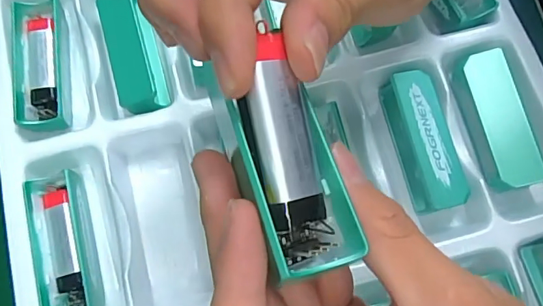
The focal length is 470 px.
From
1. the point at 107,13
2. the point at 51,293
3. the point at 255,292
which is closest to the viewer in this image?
the point at 255,292

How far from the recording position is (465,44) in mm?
274

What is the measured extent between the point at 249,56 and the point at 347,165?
4.6 centimetres

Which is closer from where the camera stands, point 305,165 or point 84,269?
point 305,165

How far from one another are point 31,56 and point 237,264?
23.1cm

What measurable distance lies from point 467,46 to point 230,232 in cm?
21.4

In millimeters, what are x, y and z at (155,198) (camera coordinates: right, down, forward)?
(-71, 28, 284)

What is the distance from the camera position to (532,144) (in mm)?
256

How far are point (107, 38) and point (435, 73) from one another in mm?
198

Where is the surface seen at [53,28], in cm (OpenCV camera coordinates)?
(-13.5, -7.7, 28.9)

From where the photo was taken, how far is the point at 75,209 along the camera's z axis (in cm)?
26.3

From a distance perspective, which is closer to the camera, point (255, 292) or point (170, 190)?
point (255, 292)

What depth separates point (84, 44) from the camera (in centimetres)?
29.3

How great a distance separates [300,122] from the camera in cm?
13.3

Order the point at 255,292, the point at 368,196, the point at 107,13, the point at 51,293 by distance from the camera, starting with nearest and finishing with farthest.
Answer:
the point at 255,292, the point at 368,196, the point at 51,293, the point at 107,13

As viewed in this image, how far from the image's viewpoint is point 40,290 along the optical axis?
251 mm

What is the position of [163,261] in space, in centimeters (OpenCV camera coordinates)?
(-6.3, 6.3, 27.1)

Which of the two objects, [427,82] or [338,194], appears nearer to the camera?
[338,194]

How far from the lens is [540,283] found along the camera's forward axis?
25.7 centimetres

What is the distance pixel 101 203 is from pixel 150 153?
0.136ft

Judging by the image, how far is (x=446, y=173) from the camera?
0.25 metres

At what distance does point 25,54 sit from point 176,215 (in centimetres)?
13.5

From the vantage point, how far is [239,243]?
4.79 inches
